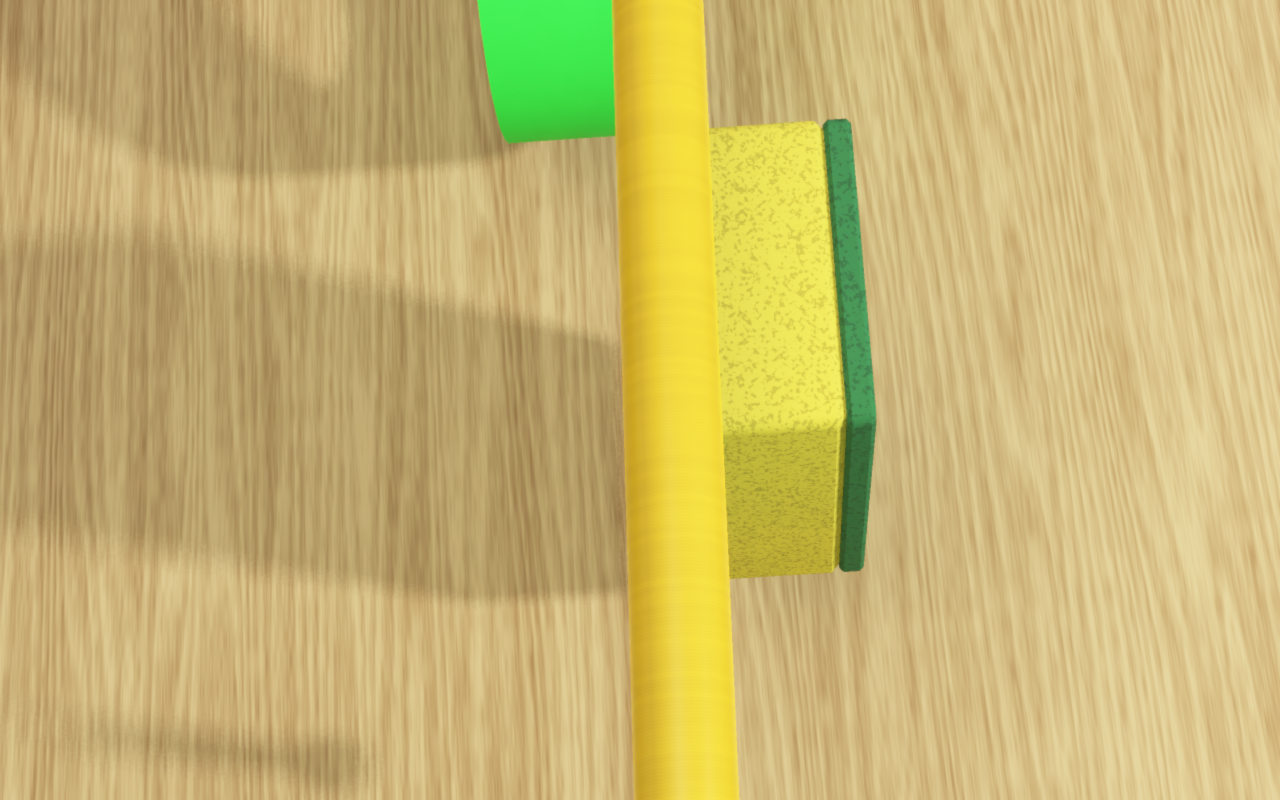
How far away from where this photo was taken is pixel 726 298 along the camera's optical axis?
46.5 cm

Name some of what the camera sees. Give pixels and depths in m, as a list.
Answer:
- sponge (792, 348): 0.460 m

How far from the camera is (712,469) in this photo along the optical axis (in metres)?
0.401

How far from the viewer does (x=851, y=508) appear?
1.656 ft

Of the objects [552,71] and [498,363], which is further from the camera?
[498,363]

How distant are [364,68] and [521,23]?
14.4 centimetres

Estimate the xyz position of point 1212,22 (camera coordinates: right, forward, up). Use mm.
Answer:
(171, 668, 113)

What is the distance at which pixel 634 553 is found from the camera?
396mm

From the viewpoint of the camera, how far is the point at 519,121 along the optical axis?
0.577 metres

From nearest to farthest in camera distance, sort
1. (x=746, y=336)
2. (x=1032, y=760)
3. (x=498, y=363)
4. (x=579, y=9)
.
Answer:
(x=746, y=336) < (x=579, y=9) < (x=1032, y=760) < (x=498, y=363)

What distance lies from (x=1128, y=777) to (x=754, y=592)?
0.363 feet

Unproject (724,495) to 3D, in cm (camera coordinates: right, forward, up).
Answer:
(1.5, 40.3, -1.7)

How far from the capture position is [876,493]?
24.44 inches

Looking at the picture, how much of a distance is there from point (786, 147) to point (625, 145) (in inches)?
2.41

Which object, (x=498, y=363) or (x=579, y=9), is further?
(x=498, y=363)

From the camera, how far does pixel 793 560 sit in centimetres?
54.0

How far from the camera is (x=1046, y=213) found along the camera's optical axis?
648 millimetres
